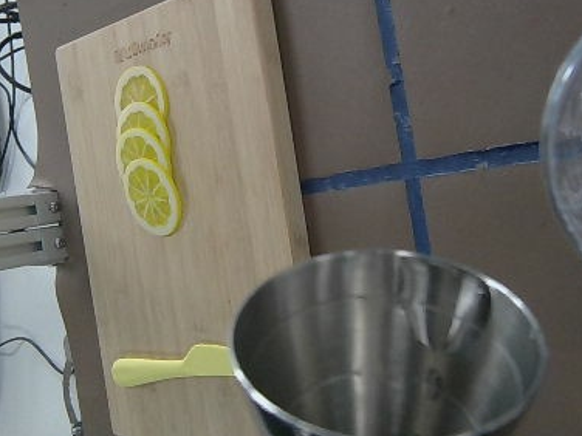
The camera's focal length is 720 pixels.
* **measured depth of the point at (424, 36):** 14.9 inches
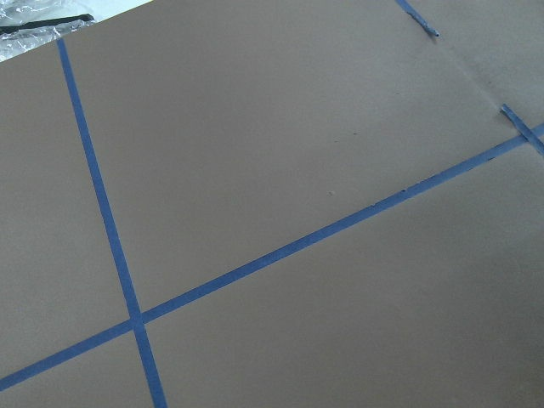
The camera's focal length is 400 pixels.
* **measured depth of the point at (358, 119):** 16.1 inches
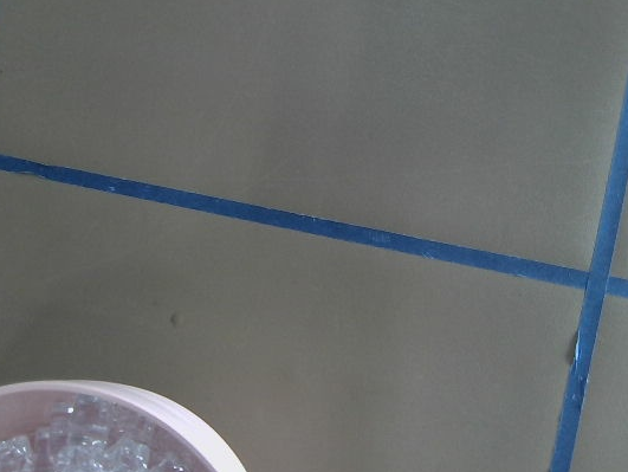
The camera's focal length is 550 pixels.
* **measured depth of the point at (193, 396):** 13.0 inches
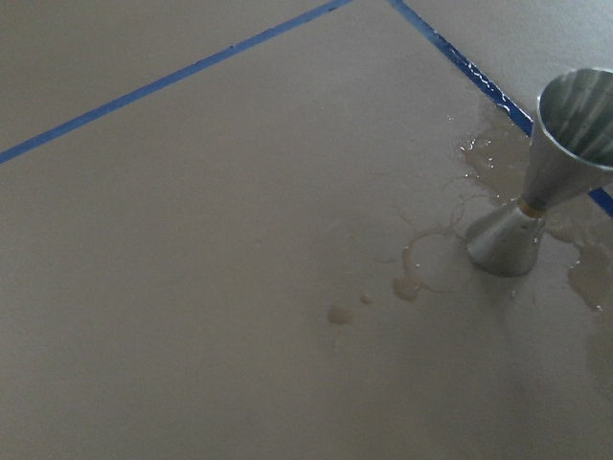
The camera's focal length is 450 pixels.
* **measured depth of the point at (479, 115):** 12.1 inches
